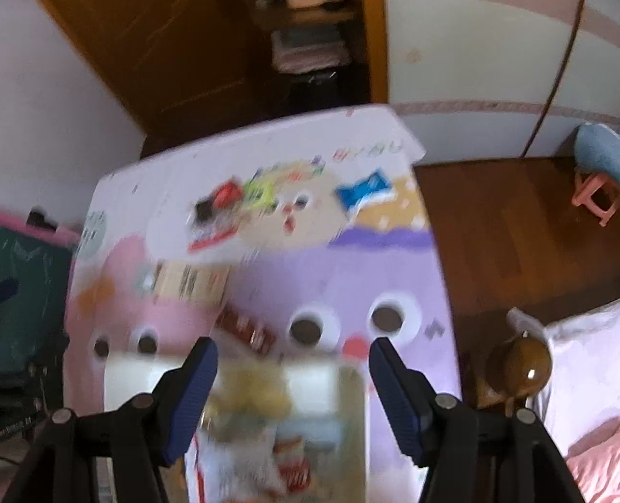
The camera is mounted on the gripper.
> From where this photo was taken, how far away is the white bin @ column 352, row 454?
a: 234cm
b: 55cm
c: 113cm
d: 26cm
d
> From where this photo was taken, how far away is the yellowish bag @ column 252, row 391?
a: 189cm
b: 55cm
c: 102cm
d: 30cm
d
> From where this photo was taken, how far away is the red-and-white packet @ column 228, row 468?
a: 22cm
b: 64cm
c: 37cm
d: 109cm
a
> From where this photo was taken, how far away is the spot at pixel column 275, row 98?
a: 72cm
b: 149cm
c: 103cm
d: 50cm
b
